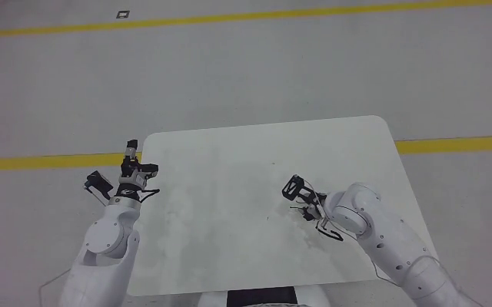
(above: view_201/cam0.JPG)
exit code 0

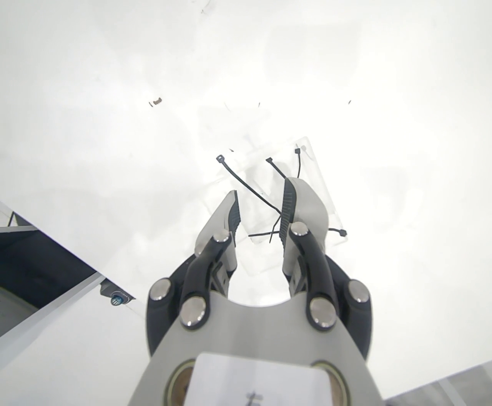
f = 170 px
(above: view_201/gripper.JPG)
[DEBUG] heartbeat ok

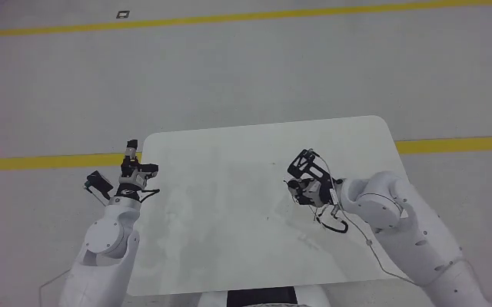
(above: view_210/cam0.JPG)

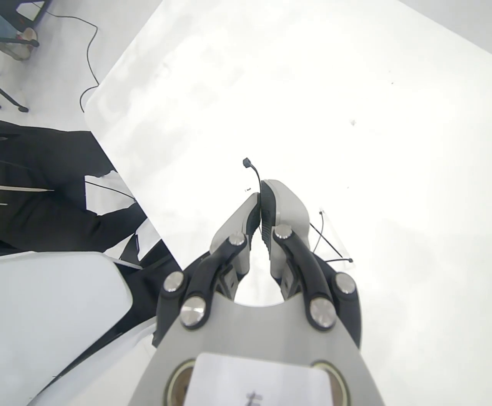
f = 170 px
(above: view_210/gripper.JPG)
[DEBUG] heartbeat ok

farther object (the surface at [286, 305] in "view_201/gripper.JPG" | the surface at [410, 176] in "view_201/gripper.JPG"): the surface at [410, 176] in "view_201/gripper.JPG"
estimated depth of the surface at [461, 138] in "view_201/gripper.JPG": 156 mm
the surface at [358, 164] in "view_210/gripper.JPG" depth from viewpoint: 275 mm
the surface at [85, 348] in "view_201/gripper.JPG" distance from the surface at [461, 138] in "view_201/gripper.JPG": 1996 mm
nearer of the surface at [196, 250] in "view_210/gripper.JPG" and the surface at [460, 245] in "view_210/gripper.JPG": the surface at [460, 245] in "view_210/gripper.JPG"
